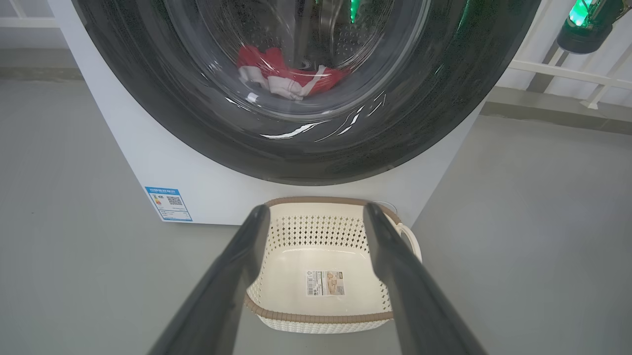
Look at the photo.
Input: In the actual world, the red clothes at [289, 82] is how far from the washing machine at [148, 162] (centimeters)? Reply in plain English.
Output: Going straight from the red clothes at [289, 82] to the washing machine at [148, 162] covers 29.4 cm.
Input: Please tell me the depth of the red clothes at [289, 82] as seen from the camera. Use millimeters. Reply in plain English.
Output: The camera is separated from the red clothes at [289, 82] by 398 mm.
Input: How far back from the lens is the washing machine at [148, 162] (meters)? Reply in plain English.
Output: The camera sees the washing machine at [148, 162] at a depth of 0.431 m.
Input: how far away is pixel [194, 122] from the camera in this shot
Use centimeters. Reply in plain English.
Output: In camera coordinates, pixel [194, 122] has a depth of 34.3 cm.
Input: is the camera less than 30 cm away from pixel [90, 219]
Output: no
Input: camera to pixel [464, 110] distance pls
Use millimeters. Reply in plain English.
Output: Pixel [464, 110] appears at a camera distance of 303 mm.
